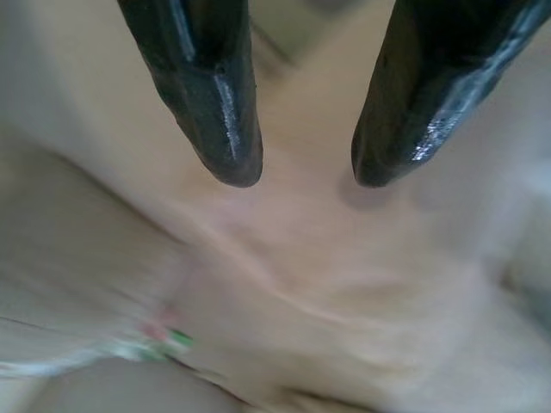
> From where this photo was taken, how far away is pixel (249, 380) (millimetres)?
roughly 786 millimetres
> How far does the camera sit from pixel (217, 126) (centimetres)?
roughly 6.7 centimetres
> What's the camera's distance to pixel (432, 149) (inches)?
roughly 2.9 inches
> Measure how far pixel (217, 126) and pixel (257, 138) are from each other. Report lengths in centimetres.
roughly 1.7 centimetres
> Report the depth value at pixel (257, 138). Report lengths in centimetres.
roughly 8.3 centimetres
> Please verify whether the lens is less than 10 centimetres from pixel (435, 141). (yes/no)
yes
